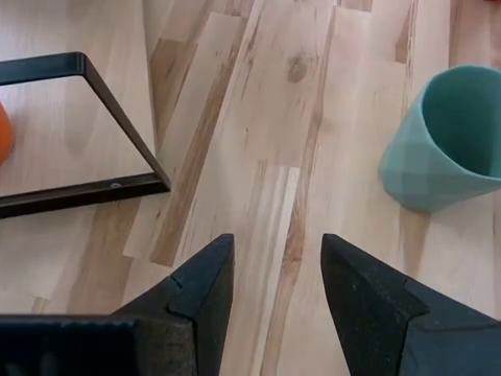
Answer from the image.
Operator: Which horizontal and vertical shift centers the end effector on the green mug at (463, 136) in centimetres?
Robot: 16.8 cm right and 0.2 cm up
